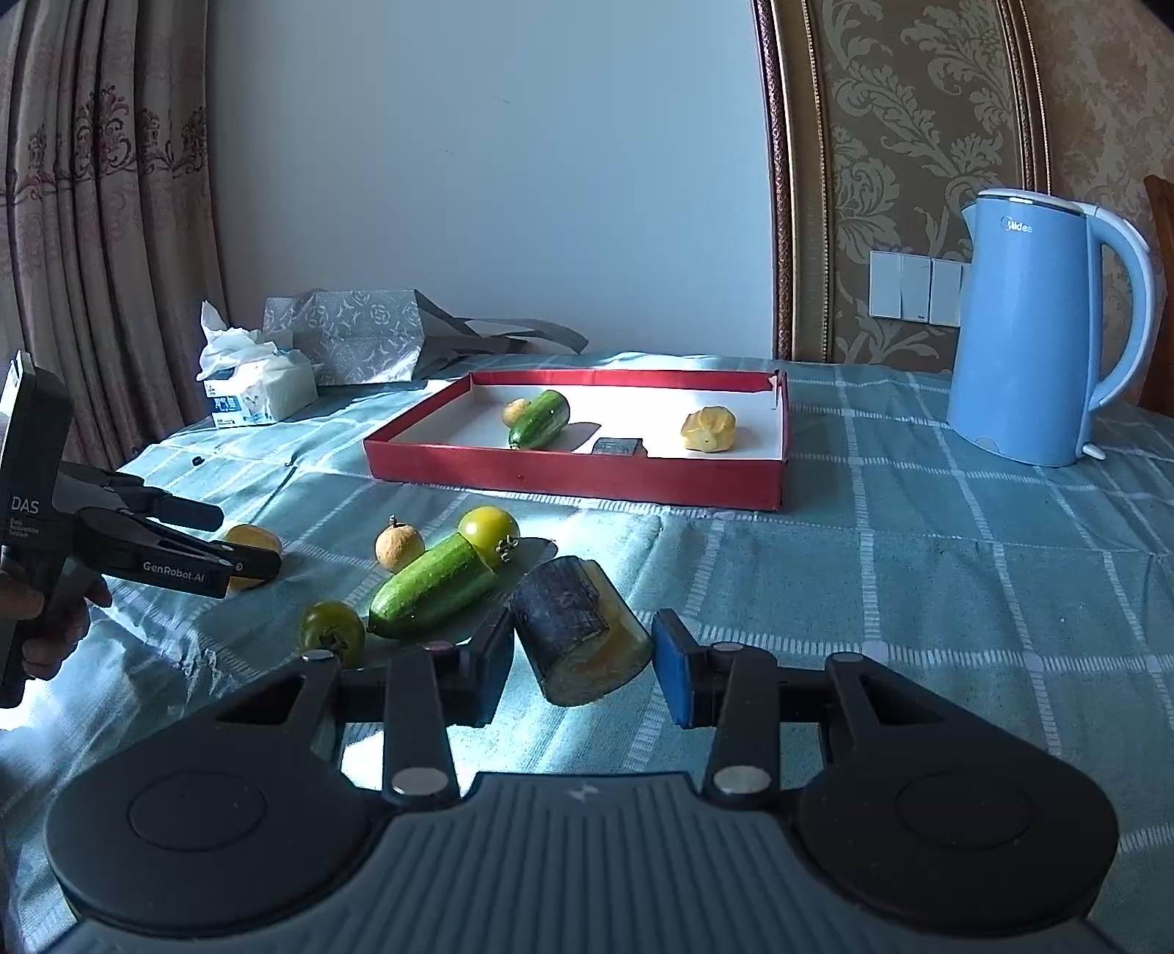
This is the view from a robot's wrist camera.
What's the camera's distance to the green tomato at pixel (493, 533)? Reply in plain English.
Estimated at 29.3 cm.
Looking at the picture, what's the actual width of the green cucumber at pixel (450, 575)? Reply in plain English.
My estimate is 3.1 cm.
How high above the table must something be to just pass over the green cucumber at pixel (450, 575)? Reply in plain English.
It reaches 2.9 cm.
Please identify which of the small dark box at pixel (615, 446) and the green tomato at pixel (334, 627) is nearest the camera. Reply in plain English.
Should be the green tomato.
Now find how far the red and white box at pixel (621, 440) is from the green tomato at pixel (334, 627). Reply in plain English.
I'd say 21.4 cm.
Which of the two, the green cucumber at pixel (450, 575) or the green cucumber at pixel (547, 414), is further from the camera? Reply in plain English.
The green cucumber at pixel (547, 414), it's more distant.
